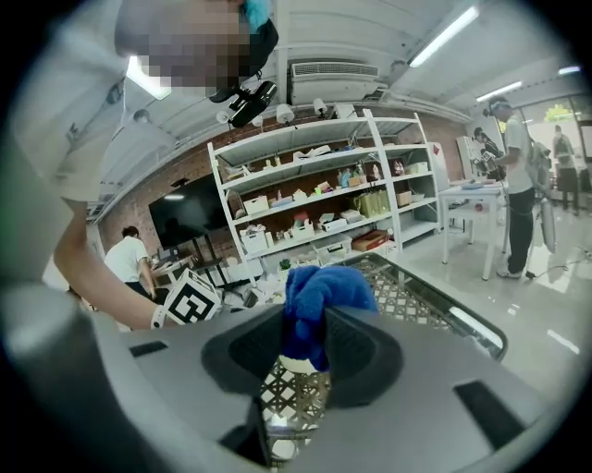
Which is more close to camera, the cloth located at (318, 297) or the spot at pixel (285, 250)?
Going with the cloth located at (318, 297).
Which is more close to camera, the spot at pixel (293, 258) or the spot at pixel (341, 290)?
Going with the spot at pixel (341, 290).
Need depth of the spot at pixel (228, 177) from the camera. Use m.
Depth: 1.4 metres.
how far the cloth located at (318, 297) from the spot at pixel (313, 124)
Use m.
My estimate is 1.8 metres.
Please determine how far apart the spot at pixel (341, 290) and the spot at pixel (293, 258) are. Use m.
Looks like 1.8 metres.
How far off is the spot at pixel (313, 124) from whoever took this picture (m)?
Roughly 1.3 metres.
